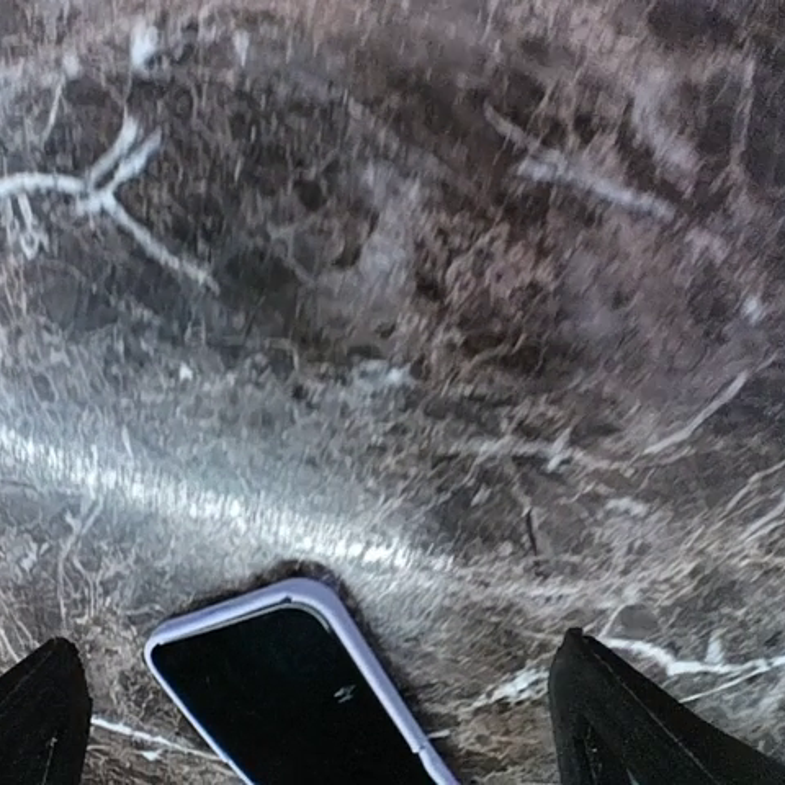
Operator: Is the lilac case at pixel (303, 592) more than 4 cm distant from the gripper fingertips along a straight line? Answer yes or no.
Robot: yes
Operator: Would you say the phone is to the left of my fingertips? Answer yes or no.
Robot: yes
